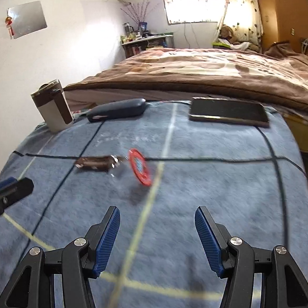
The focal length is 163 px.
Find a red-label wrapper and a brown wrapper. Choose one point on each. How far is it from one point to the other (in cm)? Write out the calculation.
Red-label wrapper: at (139, 170), depth ~ 18.6 cm
Brown wrapper: at (96, 163), depth ~ 23.4 cm
Offset in the image plane ~ 7.1 cm
Depth offset = 23.4 - 18.6 = 4.8 cm
Distance = sqrt(offset in the image plane**2 + depth offset**2) = sqrt(7.1**2 + 4.8**2) = 8.6 cm
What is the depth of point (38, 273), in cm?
4.6
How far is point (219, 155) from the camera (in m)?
0.20
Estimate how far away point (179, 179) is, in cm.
19.4
